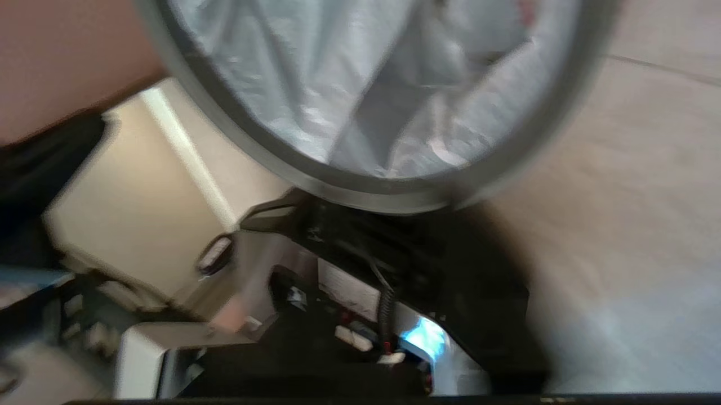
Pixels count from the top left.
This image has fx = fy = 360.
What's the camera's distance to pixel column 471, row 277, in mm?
493 mm.
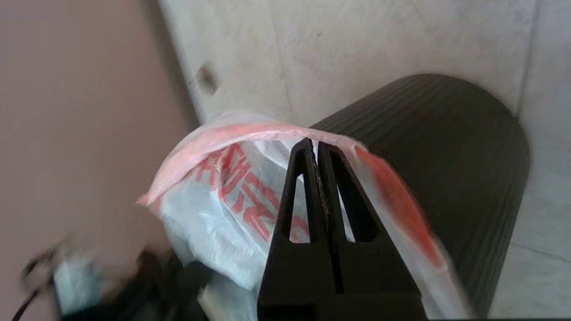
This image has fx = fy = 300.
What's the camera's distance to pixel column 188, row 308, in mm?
272 mm.
